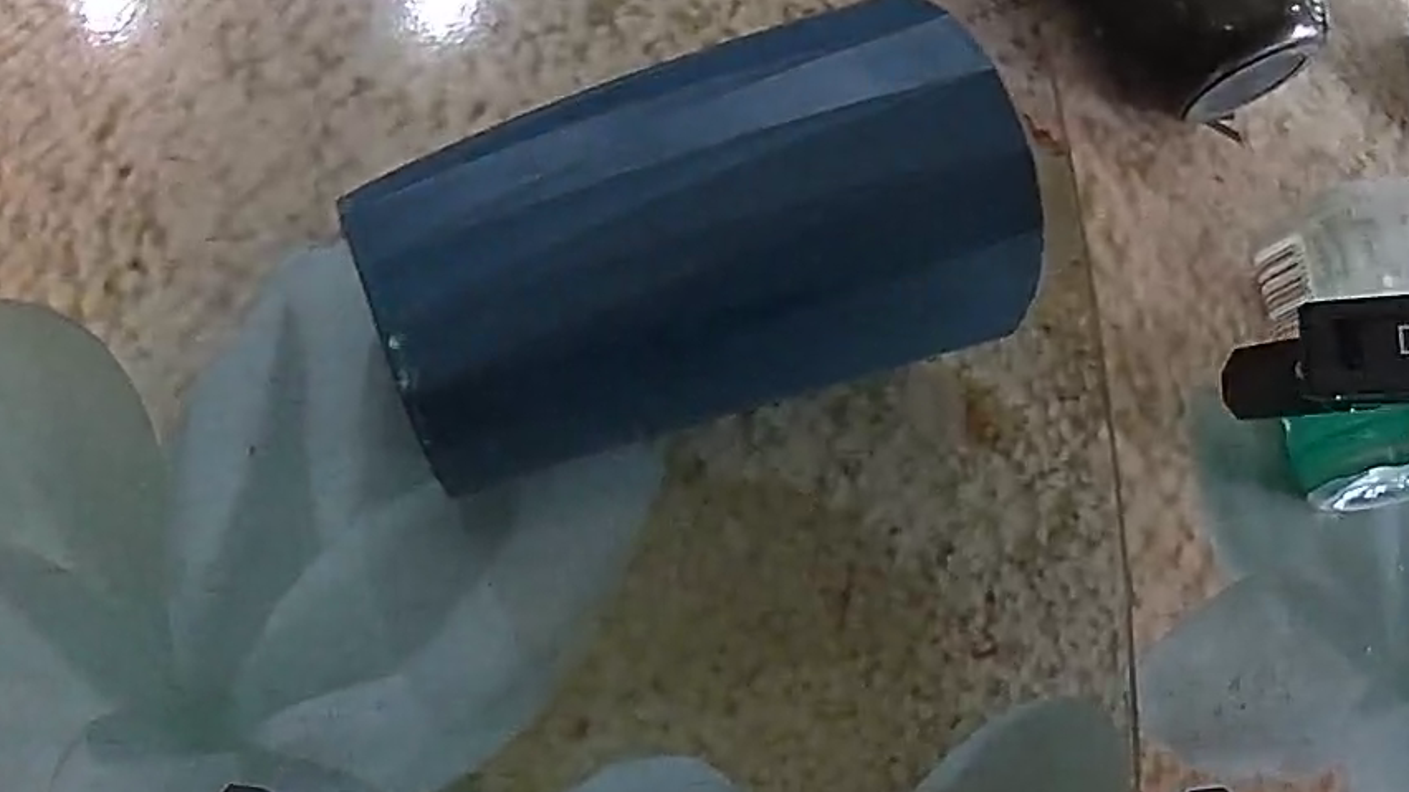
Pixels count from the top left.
[request] Is a blue cup visible?
[reply] yes
